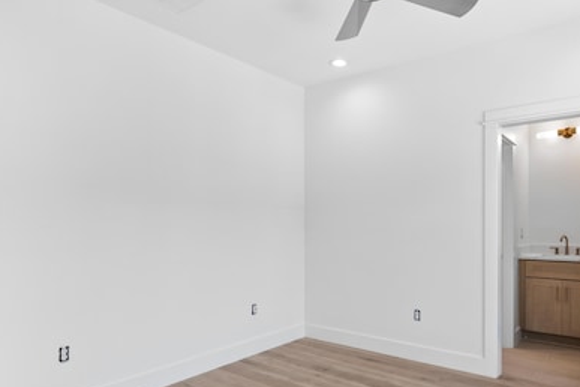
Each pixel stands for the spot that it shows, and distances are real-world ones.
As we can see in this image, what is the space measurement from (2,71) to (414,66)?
313 cm

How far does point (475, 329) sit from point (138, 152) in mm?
3069

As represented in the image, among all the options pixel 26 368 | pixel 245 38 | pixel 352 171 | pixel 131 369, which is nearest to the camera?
pixel 26 368

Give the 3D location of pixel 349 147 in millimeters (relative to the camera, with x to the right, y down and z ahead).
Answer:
(649, -457, 4252)

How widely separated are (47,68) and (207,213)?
1.50 meters

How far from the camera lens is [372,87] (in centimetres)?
413

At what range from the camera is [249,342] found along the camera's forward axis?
381cm

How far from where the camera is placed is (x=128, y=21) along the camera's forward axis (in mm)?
3251

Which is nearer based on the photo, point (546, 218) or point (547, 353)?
point (547, 353)

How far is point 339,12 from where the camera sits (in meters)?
3.04

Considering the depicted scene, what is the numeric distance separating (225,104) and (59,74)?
1.36m

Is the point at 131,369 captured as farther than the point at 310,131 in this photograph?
No

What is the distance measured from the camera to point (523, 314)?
419cm

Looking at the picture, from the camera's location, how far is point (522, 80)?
318 cm

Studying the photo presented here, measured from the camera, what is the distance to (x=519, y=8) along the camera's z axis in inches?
112

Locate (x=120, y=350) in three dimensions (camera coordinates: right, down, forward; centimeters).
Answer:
(-122, 116, 297)

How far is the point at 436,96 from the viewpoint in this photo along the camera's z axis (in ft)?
12.0

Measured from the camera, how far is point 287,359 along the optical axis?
3689 mm

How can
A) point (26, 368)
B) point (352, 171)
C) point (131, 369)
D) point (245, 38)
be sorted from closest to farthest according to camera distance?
point (26, 368) → point (131, 369) → point (245, 38) → point (352, 171)

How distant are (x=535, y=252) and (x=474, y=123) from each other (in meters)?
2.42

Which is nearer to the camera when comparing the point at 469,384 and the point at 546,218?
the point at 469,384

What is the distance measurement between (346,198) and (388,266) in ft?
2.76

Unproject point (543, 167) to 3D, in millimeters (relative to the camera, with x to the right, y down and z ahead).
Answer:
(3209, -320, 4878)
